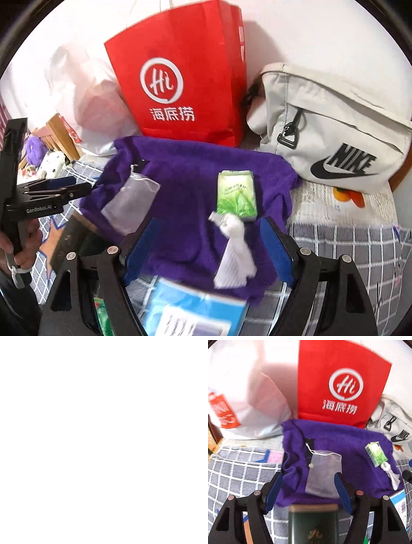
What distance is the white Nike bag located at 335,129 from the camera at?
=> Around 161 mm.
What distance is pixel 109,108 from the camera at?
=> Around 285 mm.
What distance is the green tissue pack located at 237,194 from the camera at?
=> Around 210 mm.
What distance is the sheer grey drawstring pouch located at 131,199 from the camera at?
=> Around 253 mm.
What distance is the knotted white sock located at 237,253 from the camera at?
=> Around 149 mm.
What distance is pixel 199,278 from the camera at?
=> Around 149 mm.
